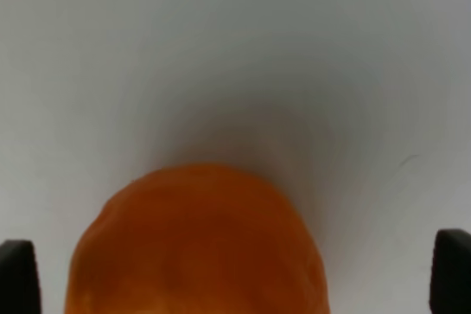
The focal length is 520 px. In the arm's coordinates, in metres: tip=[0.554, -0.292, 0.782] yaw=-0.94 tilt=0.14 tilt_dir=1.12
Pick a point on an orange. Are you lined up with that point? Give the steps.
Orange: pixel (194, 256)
Where the gripper would land: (235, 263)
Offset right in the picture ≈ -0.009 m
Offset up in the picture ≈ 0.003 m
Picture right, in the arm's axes = (cos(yaw), sin(yaw)) = (cos(-0.94), sin(-0.94)) = (0.590, -0.808)
Picture up, in the arm's axes = (-sin(yaw), cos(yaw)) = (0.808, 0.590)
Move = offset right · picture right + offset up · picture up = -0.009 · (0.590, -0.808) + 0.003 · (0.808, 0.590) = (-0.003, 0.009) m
New position = tip + move = (0.554, -0.292) + (-0.003, 0.009) = (0.551, -0.283) m
Length of the move = √((-0.003)² + 0.009²) = 0.009 m
Lined up (within 0.02 m)? 0.009 < 0.02, so yes
